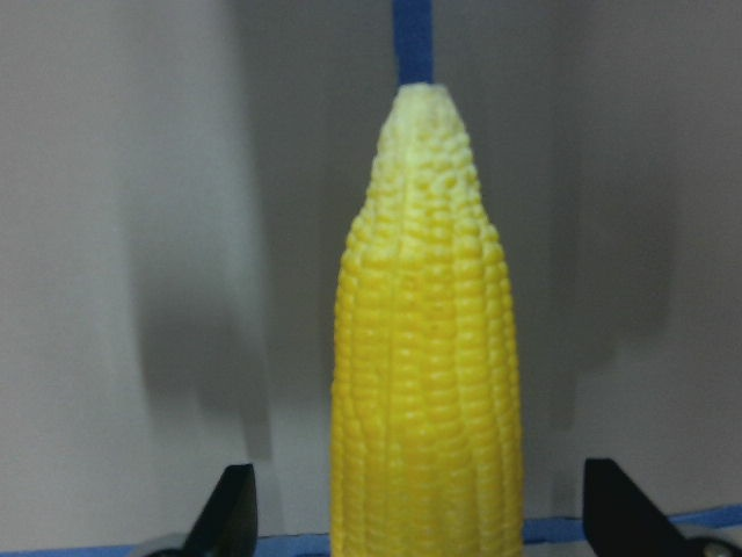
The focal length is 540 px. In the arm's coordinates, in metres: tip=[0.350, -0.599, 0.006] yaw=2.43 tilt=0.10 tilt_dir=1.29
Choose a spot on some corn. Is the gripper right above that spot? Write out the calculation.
Corn: at (429, 467)
Spot straight below the gripper: (411, 453)
Gap right in the picture ≈ 0.000 m
Gap up in the picture ≈ 0.025 m, ignoring height (the point only appears below the landing spot because of the viewpoint)
Picture right, in the arm's axes = (cos(yaw), sin(yaw)) = (cos(2.43), sin(2.43)) = (-0.757, 0.653)
Picture up, in the arm's axes = (-sin(yaw), cos(yaw)) = (-0.653, -0.757)
Move = gap right * picture right + gap up * picture up = 0.000 * (-0.757, 0.653) + 0.025 * (-0.653, -0.757) = (-0.016, -0.019) m
Target = tip + move = (0.350, -0.599) + (-0.016, -0.019) = (0.334, -0.618) m
Length of the move = sqrt((-0.016)^2 + (-0.019)^2) = 0.025 m
Lined up (within 0.02 m)? 0.025 >= 0.02, so no
